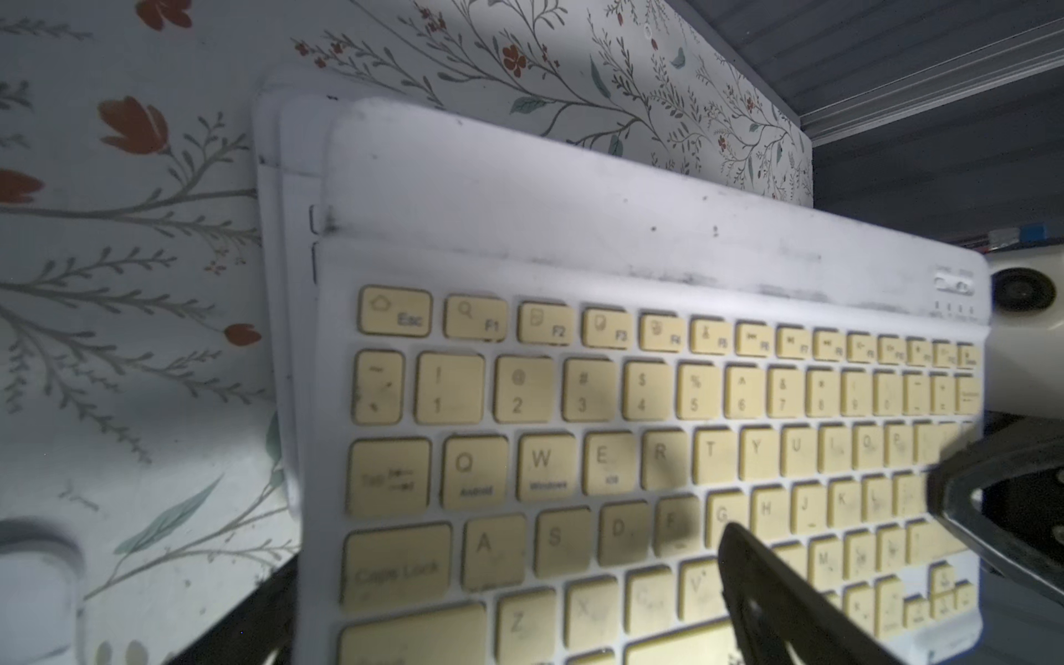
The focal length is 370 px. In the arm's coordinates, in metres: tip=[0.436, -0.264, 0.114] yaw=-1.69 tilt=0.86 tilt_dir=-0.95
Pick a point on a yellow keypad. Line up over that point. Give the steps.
Yellow keypad: at (545, 322)
Going straight down, the gripper lands at: (531, 542)
Error right in the image: about -0.004 m
Error up in the image: about 0.052 m
Image right, in the arm's axes = (cos(yaw), sin(yaw)) = (cos(-1.69), sin(-1.69)) = (-0.119, -0.993)
Image up, in the arm's axes = (-sin(yaw), cos(yaw)) = (0.993, -0.119)
Move = error right * image right + error up * image up = -0.004 * (-0.119, -0.993) + 0.052 * (0.993, -0.119) = (0.052, -0.002) m
New position = tip + move = (0.436, -0.264) + (0.052, -0.002) = (0.488, -0.266) m
Length of the move = sqrt(0.052^2 + (-0.002)^2) = 0.052 m
Lined up to begin with (within 0.02 m)? 0.052 >= 0.02, so no
